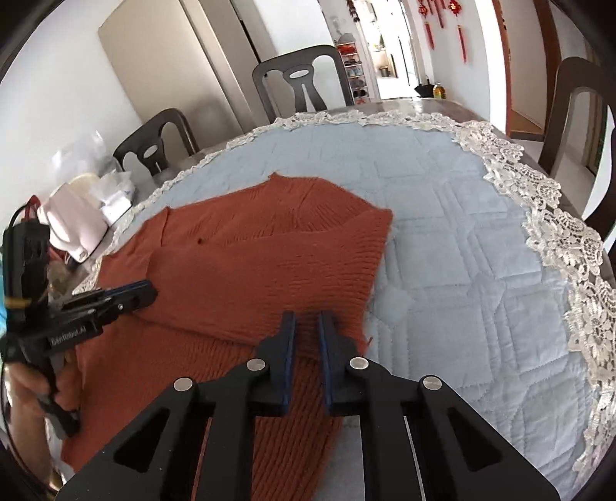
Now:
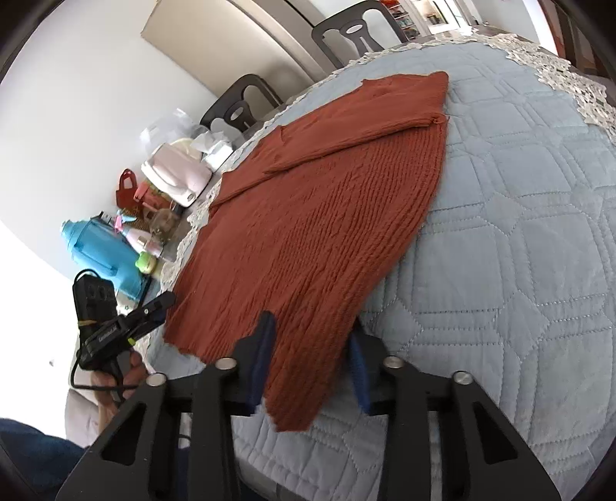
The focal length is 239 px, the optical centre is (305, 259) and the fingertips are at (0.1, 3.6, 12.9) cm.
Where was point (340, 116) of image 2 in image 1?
[220, 247]
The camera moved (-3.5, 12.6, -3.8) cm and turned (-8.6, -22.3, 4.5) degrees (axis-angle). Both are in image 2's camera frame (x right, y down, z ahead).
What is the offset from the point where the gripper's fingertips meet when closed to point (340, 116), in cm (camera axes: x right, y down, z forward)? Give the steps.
In image 1: (220, 247)
Lens distortion: too large to triangulate
Estimated depth ≈ 22.6 cm
Right of the camera ≈ 3.8 cm
Down from the camera ≈ -15.7 cm
Offset = (right, down, depth) - fingertips = (3.8, -15.7, 22.6) - (0.1, 3.6, 12.9) = (3.7, -19.3, 9.7) cm
If I closed now, would that point be between the fingertips? no
